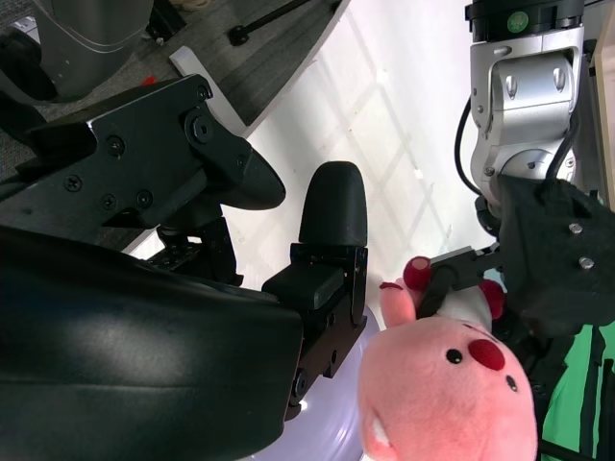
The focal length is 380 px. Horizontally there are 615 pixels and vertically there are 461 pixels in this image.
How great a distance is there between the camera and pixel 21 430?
0.047 metres

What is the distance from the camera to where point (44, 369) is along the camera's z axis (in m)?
0.048

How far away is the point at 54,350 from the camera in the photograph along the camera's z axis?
0.161 feet

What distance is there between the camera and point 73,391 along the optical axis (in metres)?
0.051

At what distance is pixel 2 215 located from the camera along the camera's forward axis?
0.059 meters

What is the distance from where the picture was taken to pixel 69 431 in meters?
0.050

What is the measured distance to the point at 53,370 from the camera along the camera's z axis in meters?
0.049

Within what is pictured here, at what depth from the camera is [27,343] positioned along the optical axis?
0.047 metres
